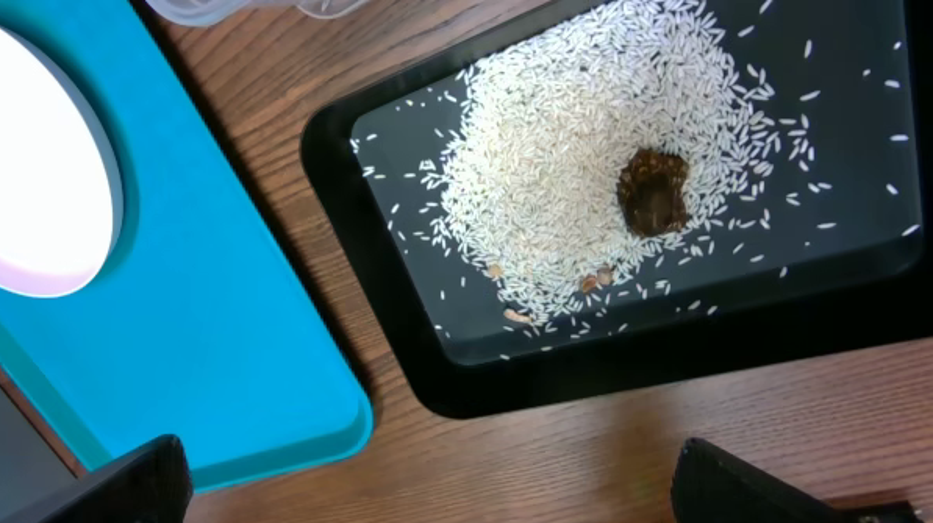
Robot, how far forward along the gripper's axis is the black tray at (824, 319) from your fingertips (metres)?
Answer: 0.15
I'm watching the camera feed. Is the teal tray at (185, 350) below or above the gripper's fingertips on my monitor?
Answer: above
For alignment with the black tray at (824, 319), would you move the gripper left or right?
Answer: right
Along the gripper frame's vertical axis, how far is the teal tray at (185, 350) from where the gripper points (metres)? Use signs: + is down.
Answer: 0.14
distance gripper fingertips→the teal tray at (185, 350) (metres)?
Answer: 0.34
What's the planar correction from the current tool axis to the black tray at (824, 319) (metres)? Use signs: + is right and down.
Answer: [0.20, 0.05]
